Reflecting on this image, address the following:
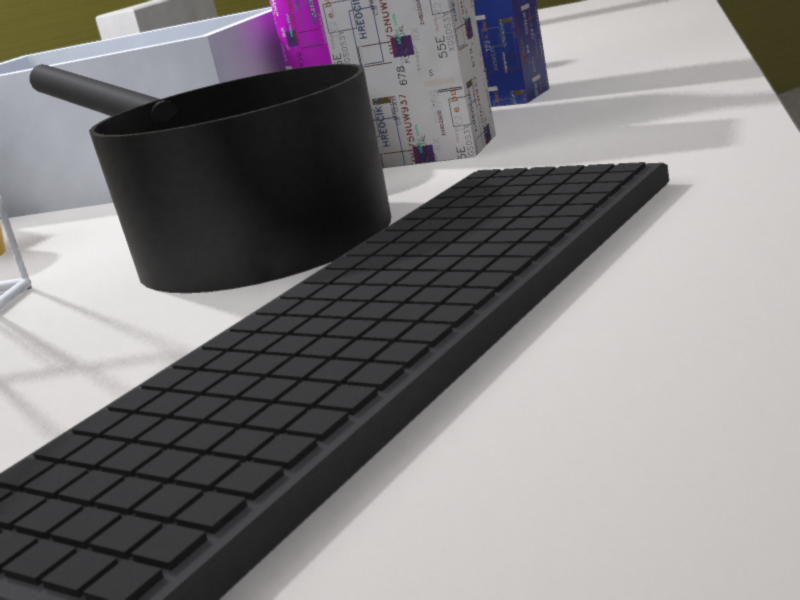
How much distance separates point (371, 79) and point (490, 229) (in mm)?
272

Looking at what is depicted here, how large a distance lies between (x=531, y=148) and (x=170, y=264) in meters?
0.295

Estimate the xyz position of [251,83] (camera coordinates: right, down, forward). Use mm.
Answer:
(-102, -148, 713)

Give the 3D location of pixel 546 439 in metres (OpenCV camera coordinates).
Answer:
(0.051, 0.048, 0.359)

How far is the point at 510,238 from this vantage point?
0.519m

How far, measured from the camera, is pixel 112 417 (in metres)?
0.411

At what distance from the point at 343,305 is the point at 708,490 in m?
0.211

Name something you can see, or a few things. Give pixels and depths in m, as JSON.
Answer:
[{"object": "pot", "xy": [236, 173], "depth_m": 0.567}]

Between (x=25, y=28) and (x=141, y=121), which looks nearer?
(x=141, y=121)

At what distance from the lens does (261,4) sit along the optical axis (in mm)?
3353

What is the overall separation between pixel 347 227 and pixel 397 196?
0.113 metres

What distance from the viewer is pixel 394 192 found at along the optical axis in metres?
0.723

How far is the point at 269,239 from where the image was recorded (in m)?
0.582

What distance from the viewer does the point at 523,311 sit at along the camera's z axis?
461 mm

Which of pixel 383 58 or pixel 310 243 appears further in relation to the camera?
pixel 383 58

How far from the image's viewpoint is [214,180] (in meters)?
0.567

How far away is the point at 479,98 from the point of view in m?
0.789

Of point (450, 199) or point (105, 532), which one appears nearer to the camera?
point (105, 532)
